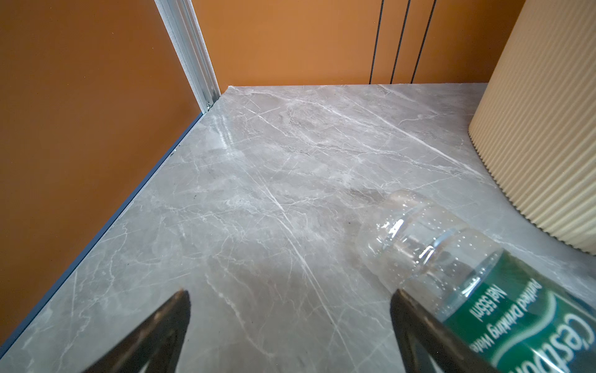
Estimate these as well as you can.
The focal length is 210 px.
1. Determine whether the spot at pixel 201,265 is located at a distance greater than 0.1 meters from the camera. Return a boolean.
True
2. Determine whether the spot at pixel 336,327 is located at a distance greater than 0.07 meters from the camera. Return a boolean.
True
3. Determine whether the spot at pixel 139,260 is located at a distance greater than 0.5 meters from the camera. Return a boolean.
False
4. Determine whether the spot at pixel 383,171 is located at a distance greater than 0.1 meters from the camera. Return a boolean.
True
